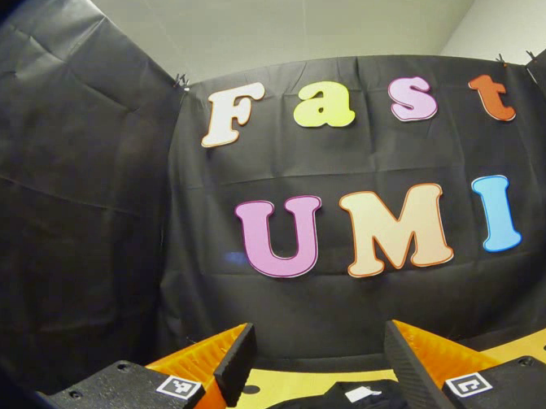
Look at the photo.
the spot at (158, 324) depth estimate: 32 inches
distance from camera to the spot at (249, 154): 37 inches
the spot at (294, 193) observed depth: 33 inches
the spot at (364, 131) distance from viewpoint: 32 inches
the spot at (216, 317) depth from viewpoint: 34 inches
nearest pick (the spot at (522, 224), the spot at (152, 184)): the spot at (522, 224)
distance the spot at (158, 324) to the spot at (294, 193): 30 inches
